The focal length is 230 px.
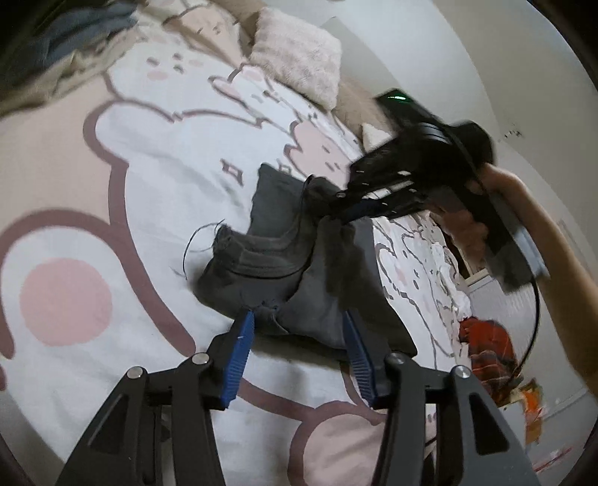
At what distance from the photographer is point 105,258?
0.083 metres

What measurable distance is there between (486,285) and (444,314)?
83.0cm

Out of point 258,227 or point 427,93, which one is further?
point 427,93

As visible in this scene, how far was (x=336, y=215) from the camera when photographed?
23.1cm

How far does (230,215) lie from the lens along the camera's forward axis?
16.7cm

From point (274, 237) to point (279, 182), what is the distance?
0.266 feet

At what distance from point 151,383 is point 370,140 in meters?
0.945

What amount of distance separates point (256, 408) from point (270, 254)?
3.75 inches

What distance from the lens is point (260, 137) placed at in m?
0.282

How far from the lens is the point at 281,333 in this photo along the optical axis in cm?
13.0

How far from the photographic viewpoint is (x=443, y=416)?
0.170ft

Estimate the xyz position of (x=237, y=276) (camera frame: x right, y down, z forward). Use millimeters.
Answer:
(-34, 12, 128)

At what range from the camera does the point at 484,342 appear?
456 millimetres

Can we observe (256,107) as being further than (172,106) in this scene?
Yes

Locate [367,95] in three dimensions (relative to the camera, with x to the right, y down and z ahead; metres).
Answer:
(0.361, -0.814, 0.916)

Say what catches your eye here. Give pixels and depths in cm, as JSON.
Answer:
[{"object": "bed sheet", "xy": [157, 180], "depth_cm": 13.0}]

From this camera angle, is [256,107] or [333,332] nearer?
[333,332]

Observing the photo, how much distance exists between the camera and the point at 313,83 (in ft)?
2.047
